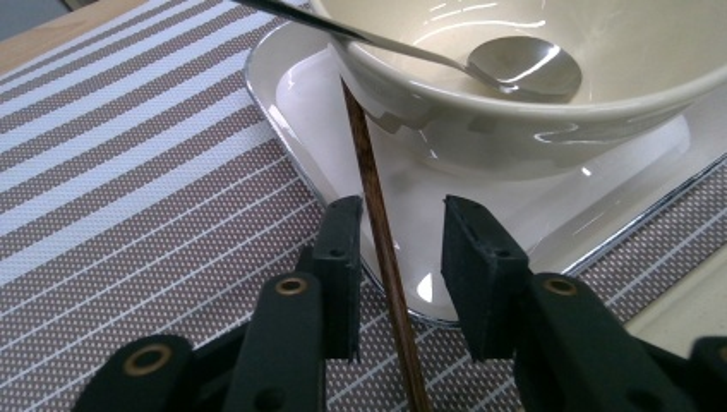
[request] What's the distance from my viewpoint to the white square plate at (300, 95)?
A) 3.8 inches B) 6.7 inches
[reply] B)
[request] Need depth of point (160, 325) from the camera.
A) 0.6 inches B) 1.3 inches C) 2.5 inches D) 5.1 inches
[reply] D)
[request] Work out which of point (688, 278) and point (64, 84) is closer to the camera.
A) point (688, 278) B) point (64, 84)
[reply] A)
